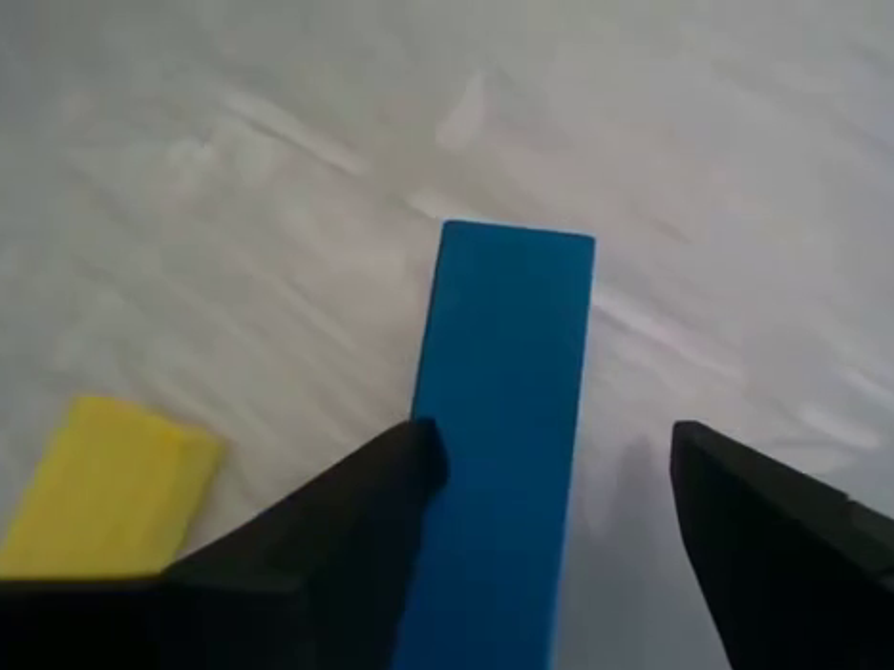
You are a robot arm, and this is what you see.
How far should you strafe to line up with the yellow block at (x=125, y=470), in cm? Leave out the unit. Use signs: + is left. 7.7
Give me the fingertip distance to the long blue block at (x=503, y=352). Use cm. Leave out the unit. 1.9
